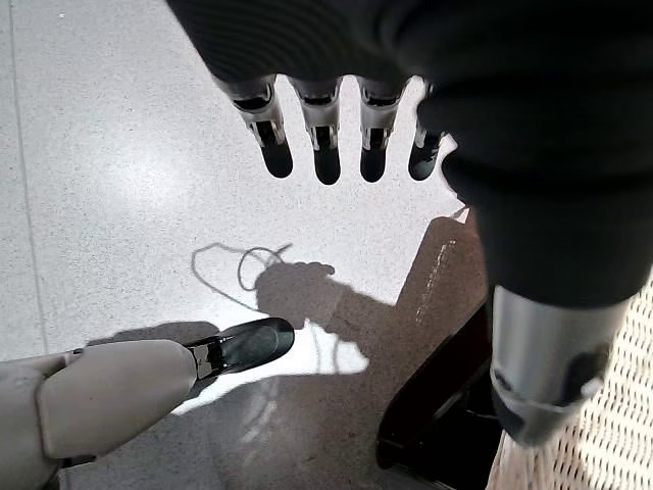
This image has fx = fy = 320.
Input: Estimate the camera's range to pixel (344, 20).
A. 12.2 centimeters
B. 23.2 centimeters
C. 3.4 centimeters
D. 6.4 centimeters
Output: D
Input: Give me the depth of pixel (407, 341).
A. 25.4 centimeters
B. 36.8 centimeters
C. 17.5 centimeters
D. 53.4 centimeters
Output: D
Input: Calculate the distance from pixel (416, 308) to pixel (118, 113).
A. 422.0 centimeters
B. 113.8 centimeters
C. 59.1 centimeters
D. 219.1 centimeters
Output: C
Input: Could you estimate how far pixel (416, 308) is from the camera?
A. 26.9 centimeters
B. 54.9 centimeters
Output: B
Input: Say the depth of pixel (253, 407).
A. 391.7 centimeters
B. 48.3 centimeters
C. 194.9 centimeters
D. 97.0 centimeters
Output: B
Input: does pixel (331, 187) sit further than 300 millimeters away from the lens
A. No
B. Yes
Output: B
